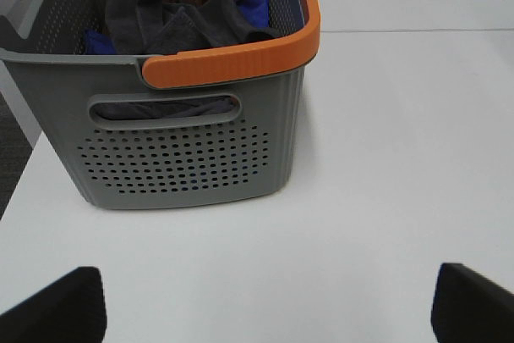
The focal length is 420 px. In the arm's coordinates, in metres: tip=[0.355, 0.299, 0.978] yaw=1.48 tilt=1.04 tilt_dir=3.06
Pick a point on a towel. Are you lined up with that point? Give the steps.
Towel: pixel (170, 29)
Where the gripper would land if it went straight down: below the picture
Gap right in the picture ≈ -0.105 m
Gap up in the picture ≈ 0.368 m
Picture right, in the arm's axes = (cos(yaw), sin(yaw)) = (cos(1.48), sin(1.48)) = (0.091, 0.996)
Picture up, in the arm's axes = (-sin(yaw), cos(yaw)) = (-0.996, 0.091)
Move = gap right × picture right + gap up × picture up = -0.105 × (0.091, 0.996) + 0.368 × (-0.996, 0.091) = (-0.376, -0.071) m
New position = tip + move = (0.355, 0.299) + (-0.376, -0.071) = (-0.021, 0.228) m
Length of the move = √((-0.376)² + (-0.071)²) = 0.383 m
Lined up (within 0.02 m)? 0.383 ≥ 0.02, so no
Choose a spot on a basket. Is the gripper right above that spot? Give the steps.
Basket: pixel (190, 162)
Where the gripper would land if it went straight down: below the picture
Gap right in the picture ≈ -0.070 m
Gap up in the picture ≈ 0.210 m
Picture right, in the arm's axes = (cos(yaw), sin(yaw)) = (cos(1.48), sin(1.48)) = (0.091, 0.996)
Picture up, in the arm's axes = (-sin(yaw), cos(yaw)) = (-0.996, 0.091)
Move = gap right × picture right + gap up × picture up = -0.070 × (0.091, 0.996) + 0.210 × (-0.996, 0.091) = (-0.216, -0.051) m
New position = tip + move = (0.355, 0.299) + (-0.216, -0.051) = (0.139, 0.248) m
Length of the move = √((-0.216)² + (-0.051)²) = 0.222 m
Lined up (within 0.02 m)? 0.222 ≥ 0.02, so no
